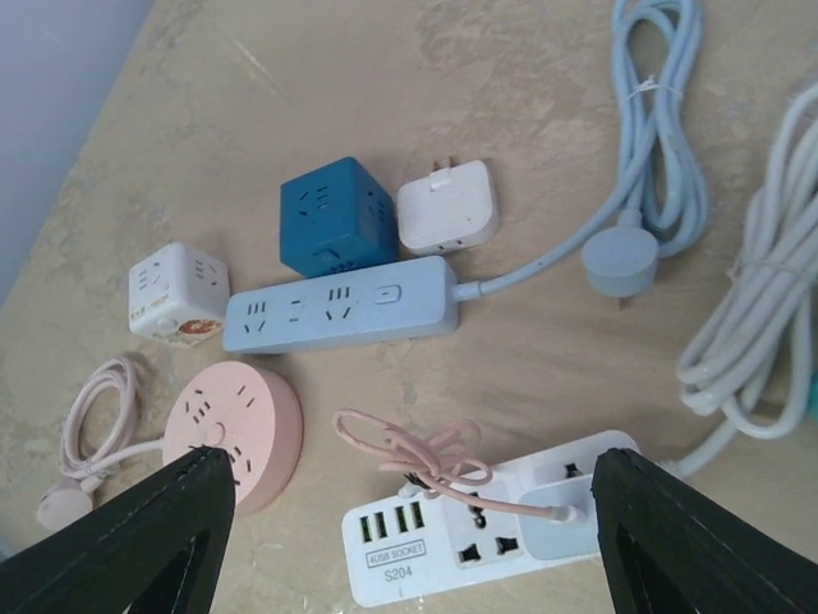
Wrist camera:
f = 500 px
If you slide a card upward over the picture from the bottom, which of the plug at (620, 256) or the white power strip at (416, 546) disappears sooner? the white power strip
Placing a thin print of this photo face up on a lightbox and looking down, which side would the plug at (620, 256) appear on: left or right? right
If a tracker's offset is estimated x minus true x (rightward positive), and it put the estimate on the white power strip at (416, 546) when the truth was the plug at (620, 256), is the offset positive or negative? negative
